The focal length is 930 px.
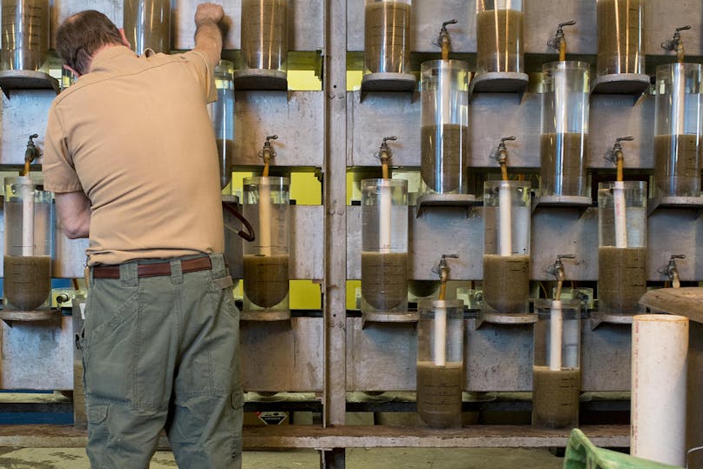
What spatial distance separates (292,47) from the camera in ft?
11.7

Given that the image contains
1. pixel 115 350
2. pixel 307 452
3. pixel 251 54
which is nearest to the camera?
pixel 115 350

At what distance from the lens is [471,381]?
358 cm

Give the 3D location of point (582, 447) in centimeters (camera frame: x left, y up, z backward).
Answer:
(-41, -38, -166)

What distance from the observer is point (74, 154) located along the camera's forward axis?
99.4 inches

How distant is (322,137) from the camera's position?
3.49 meters

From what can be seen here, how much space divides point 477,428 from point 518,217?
777 mm

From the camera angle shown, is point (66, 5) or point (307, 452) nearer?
point (66, 5)

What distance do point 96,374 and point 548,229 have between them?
1894 millimetres

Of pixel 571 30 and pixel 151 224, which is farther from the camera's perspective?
pixel 571 30

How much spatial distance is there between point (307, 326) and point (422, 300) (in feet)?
1.51

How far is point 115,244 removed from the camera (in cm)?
247

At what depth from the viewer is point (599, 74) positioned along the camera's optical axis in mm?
3440

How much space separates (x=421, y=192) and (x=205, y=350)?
1.29 metres

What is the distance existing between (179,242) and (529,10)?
5.99 ft

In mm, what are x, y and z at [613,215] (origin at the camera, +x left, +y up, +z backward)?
(-952, 67, -3426)

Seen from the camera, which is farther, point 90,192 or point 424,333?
point 424,333

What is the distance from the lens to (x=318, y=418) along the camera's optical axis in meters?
5.55

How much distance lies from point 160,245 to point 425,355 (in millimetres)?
1289

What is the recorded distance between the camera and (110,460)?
8.03 feet

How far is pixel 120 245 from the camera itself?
2461 millimetres

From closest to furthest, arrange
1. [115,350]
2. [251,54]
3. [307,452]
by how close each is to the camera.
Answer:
[115,350], [251,54], [307,452]

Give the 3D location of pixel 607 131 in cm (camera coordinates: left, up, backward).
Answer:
(-98, 39, -362)
